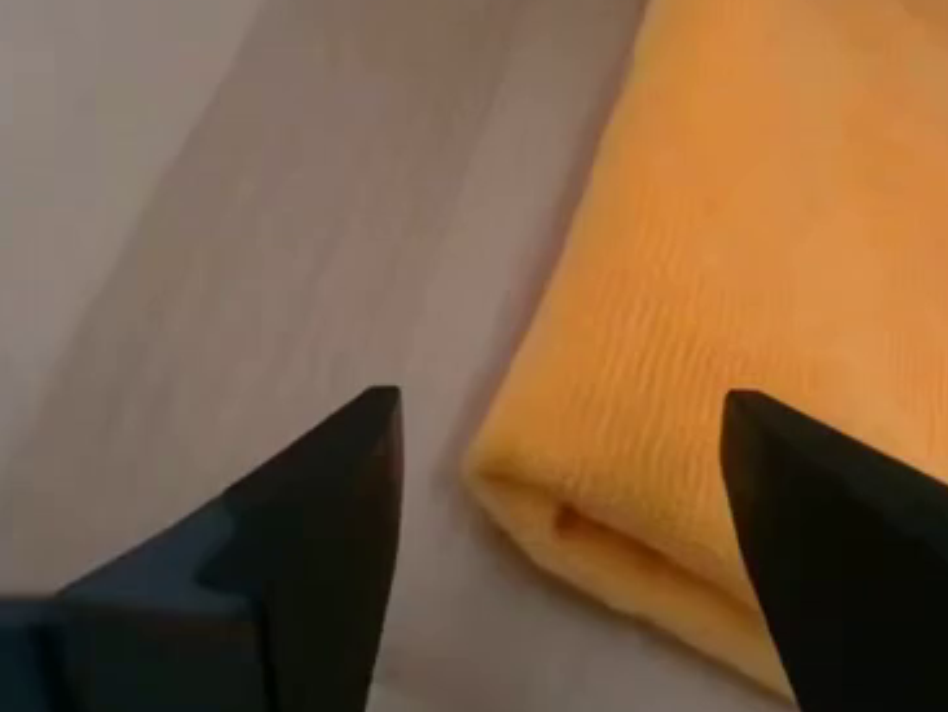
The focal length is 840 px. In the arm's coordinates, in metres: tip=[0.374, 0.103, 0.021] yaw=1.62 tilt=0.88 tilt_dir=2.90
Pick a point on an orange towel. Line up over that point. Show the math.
Orange towel: pixel (902, 218)
Where the gripper would land: (479, 485)
Error right in the picture ~ 0.092 m
Error up in the picture ~ 0.062 m
Picture right, in the arm's axes = (cos(yaw), sin(yaw)) = (cos(1.62), sin(1.62)) = (-0.049, 0.999)
Picture up, in the arm's axes = (-sin(yaw), cos(yaw)) = (-0.999, -0.049)
Move = error right * picture right + error up * picture up = 0.092 * (-0.049, 0.999) + 0.062 * (-0.999, -0.049) = (-0.066, 0.089) m
New position = tip + move = (0.374, 0.103) + (-0.066, 0.089) = (0.308, 0.192) m
Distance to move = sqrt((-0.066)**2 + 0.089**2) = 0.111 m
Lined up to begin with (within 0.02 m)? 0.111 >= 0.02, so no
